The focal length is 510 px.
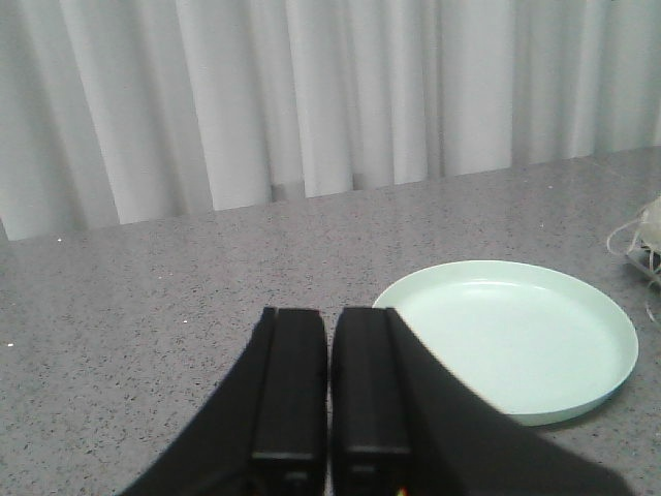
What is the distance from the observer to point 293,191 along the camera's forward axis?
0.758 metres

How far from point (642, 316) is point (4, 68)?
74.0cm

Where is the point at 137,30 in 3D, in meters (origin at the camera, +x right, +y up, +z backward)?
(-0.244, 0.245, -0.643)

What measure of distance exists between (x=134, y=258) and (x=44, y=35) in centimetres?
31.1

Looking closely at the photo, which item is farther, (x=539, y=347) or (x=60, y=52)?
(x=60, y=52)

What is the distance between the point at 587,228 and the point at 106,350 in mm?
479

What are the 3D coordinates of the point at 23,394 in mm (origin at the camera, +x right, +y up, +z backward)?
(-236, -129, -390)

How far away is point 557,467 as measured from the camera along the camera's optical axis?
63mm

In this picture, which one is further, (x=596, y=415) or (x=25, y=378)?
(x=25, y=378)

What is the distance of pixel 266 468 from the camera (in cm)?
7.1

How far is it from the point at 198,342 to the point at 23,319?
199 mm

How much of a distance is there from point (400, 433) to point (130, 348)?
40.2 centimetres

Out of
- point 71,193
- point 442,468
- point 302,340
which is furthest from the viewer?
point 71,193

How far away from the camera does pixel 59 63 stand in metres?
0.657

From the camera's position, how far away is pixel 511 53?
0.676 metres

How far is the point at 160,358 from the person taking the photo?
413 mm

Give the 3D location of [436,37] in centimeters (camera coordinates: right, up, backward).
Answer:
(14.3, 25.6, -69.6)

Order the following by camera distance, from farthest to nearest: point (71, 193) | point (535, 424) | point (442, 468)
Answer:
point (71, 193) → point (535, 424) → point (442, 468)

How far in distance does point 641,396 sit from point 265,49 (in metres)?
0.566

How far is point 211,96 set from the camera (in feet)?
2.158

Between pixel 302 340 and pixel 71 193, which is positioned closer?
pixel 302 340

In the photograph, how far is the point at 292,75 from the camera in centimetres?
67.2

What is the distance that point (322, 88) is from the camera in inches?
26.50
